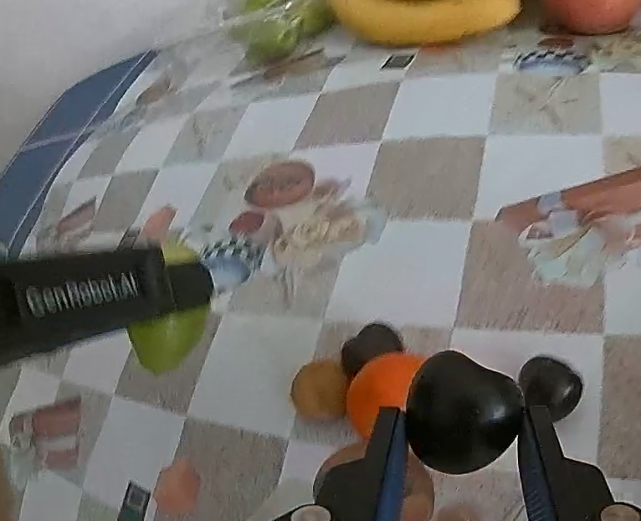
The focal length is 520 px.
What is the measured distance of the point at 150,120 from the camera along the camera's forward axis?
47.8 cm

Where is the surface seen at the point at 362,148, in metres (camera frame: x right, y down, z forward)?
(0.025, -0.070, 0.316)

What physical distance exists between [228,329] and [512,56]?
0.253m

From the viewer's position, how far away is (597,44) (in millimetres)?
291

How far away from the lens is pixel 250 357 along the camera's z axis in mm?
261

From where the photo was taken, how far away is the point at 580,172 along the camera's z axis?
237mm

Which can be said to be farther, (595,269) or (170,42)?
(170,42)

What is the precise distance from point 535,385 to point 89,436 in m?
0.257

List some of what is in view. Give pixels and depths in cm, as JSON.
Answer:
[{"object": "brown fruit", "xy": [319, 388], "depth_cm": 20.9}]

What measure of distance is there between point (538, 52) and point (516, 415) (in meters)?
0.288

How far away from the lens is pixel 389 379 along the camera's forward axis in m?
0.180

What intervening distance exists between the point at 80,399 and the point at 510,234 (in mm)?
280

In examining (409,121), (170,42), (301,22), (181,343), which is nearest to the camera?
(181,343)

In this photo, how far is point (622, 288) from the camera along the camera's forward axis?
193mm

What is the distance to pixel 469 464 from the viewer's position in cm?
10.7

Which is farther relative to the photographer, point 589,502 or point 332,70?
point 332,70

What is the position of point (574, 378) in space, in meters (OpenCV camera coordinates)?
(0.090, 0.043, 0.164)

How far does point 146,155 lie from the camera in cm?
43.6
